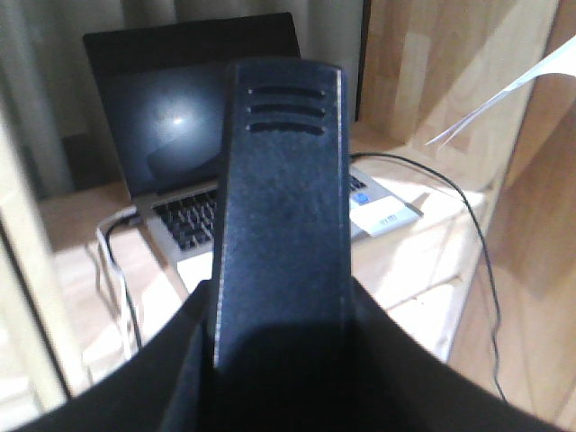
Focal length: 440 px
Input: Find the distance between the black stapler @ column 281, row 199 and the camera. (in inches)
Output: 4.0 inches.
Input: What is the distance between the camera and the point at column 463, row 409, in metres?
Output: 0.068 metres.
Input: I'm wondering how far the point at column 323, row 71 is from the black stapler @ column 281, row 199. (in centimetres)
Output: 3.4 centimetres.
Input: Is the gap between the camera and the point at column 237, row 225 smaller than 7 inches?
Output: Yes.
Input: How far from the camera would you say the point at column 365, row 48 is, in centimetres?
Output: 80.7 centimetres.
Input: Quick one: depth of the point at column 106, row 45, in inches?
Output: 23.0 inches.
